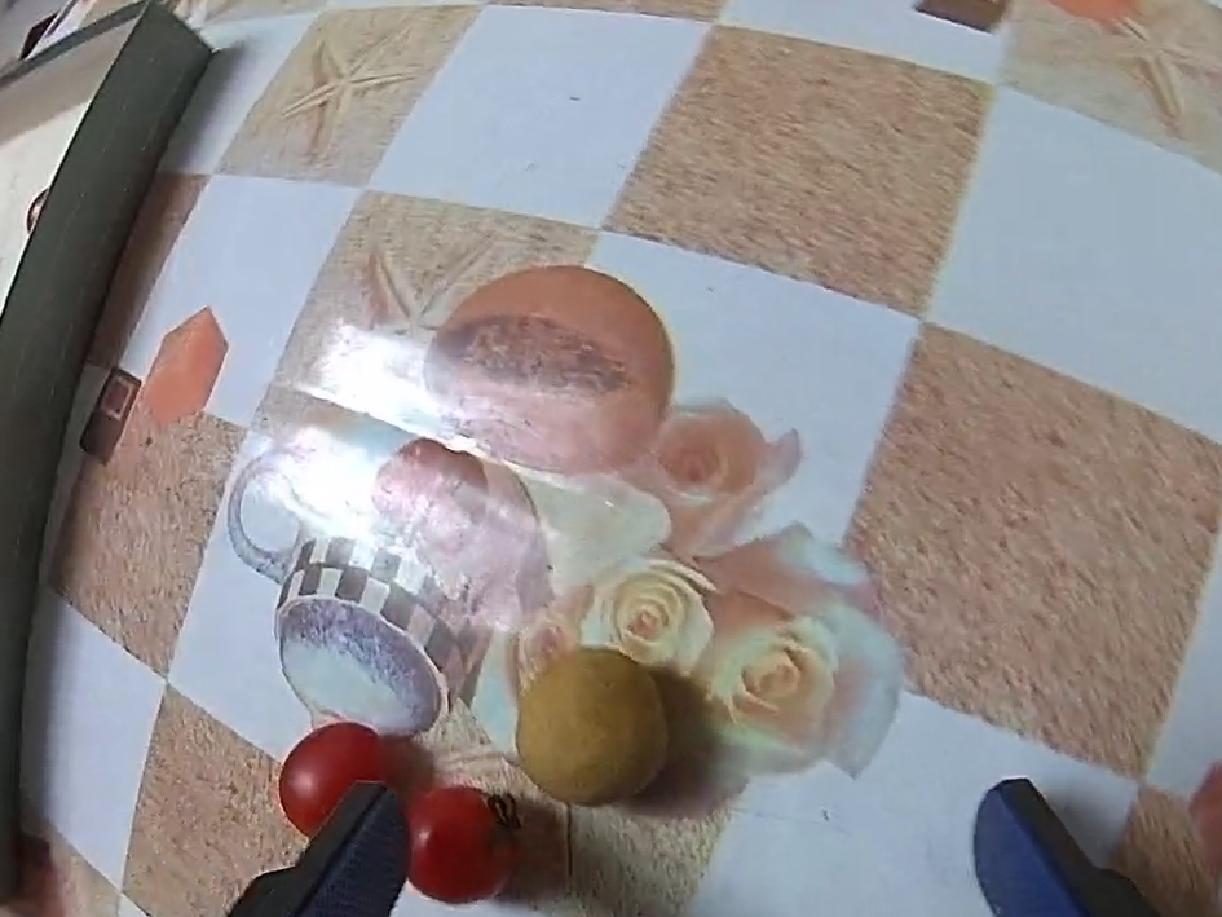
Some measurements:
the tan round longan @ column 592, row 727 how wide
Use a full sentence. A gripper closing on the tan round longan @ column 592, row 727 needs an opening of about 2.4 cm.
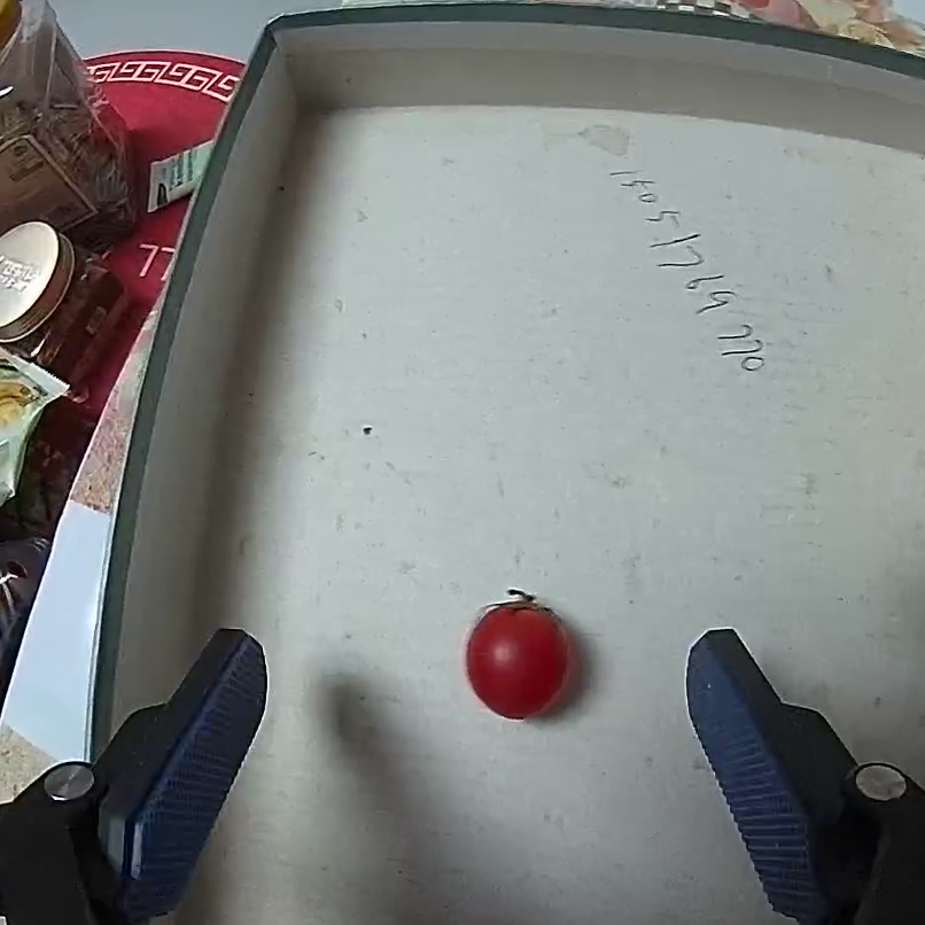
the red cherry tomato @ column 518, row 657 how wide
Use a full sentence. A gripper closing on the red cherry tomato @ column 518, row 657 needs an opening of about 2.3 cm.
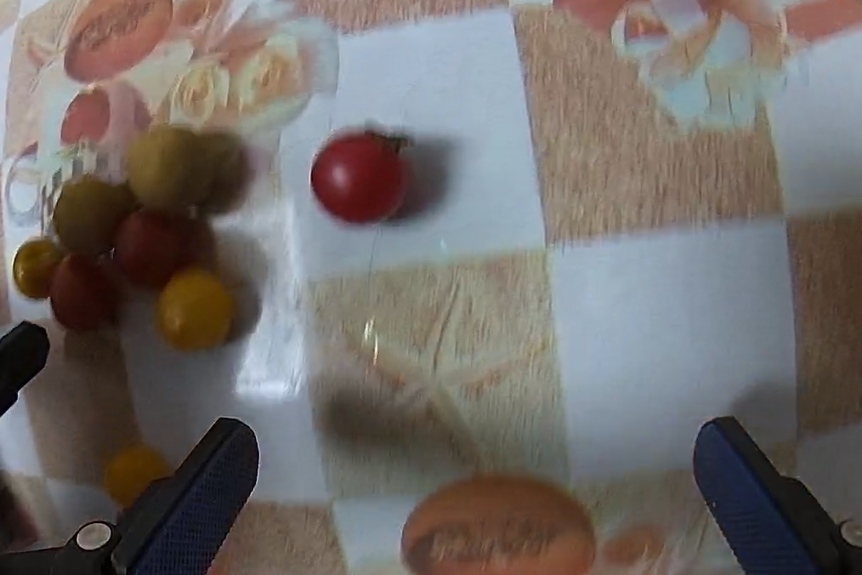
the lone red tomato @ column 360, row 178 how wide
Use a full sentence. A gripper closing on the lone red tomato @ column 360, row 178 needs an opening of about 2.3 cm.
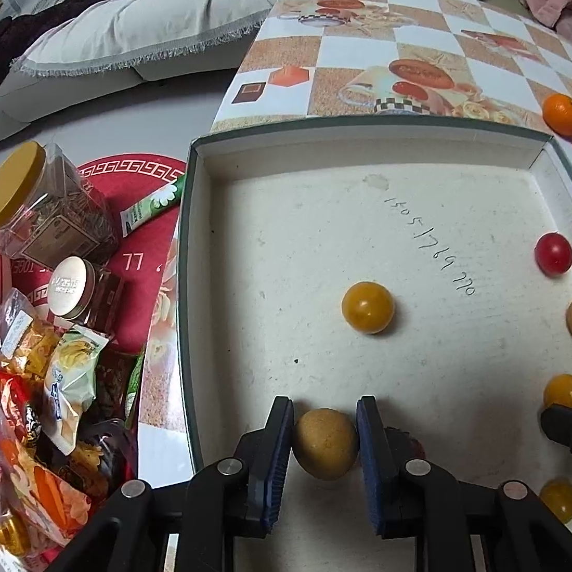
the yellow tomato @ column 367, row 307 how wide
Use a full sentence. A gripper closing on the yellow tomato @ column 367, row 307 needs an opening of about 2.2 cm.
